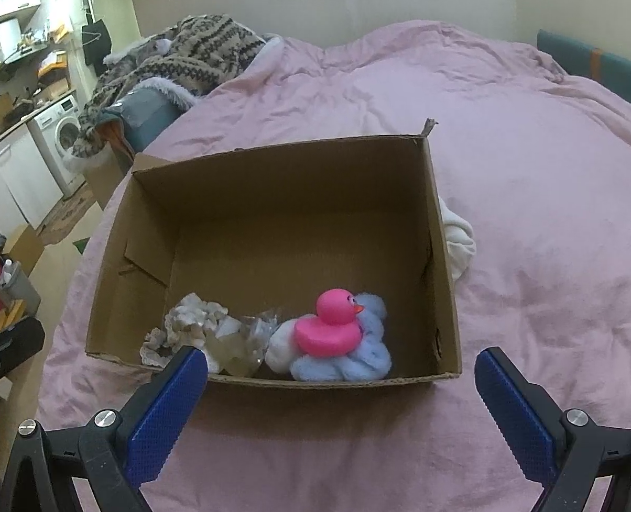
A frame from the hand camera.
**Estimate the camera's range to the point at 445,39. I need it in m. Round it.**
1.10 meters

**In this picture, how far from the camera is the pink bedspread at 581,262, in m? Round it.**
0.28 meters

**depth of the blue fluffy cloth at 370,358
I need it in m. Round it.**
0.22 meters

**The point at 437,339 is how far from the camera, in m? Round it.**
0.22 meters

